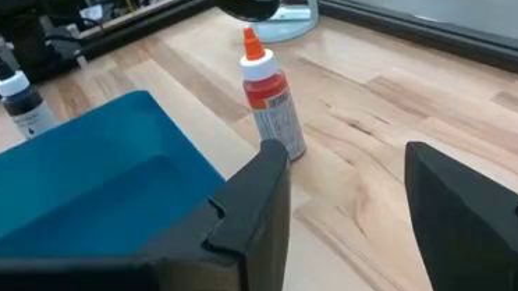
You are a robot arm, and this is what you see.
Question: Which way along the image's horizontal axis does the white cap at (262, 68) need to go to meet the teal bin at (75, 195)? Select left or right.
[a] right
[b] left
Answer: [b]

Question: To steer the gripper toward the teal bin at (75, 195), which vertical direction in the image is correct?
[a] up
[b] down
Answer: [b]

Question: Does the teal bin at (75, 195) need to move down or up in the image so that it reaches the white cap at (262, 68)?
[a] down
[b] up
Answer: [b]

